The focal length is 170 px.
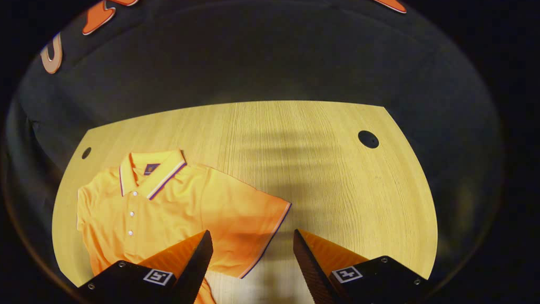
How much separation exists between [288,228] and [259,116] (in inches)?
10.35

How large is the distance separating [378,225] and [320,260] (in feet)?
0.625

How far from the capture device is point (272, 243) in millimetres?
200

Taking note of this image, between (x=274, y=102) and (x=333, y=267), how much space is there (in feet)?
1.296

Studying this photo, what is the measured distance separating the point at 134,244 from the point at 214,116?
1.145 ft

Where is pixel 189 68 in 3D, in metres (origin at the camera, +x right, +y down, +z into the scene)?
(-0.164, -0.207, 0.292)

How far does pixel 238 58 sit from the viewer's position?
28.8 centimetres

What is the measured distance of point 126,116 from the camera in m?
0.384

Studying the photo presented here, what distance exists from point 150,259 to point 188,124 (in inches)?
13.73

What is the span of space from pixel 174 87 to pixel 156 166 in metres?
0.218

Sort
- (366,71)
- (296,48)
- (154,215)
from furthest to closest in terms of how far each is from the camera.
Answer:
(366,71) → (296,48) → (154,215)

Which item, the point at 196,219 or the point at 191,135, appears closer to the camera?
the point at 196,219

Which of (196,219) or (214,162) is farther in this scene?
(214,162)

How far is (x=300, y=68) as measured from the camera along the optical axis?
0.316m

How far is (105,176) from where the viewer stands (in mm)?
240

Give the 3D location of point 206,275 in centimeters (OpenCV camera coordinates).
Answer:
(-8.2, 19.4, 16.1)

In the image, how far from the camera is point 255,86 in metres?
0.363

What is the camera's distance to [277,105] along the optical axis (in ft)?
1.299

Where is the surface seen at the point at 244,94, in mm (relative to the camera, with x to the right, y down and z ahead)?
(-58, -159, 383)

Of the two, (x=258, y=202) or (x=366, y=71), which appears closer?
(x=258, y=202)

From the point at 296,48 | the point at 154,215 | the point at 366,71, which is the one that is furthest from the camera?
the point at 366,71

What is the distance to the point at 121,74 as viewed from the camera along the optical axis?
245 millimetres

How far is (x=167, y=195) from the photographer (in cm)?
24.2
